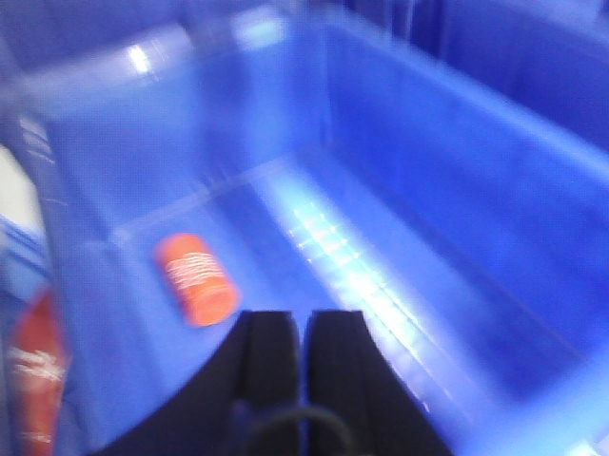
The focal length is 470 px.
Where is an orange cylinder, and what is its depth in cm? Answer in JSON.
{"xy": [195, 277], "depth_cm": 42.6}
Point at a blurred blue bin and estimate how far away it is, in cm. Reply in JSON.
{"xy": [457, 190], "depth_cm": 41.6}
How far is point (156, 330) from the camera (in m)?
0.438
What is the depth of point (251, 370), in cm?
8.9
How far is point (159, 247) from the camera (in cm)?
50.9
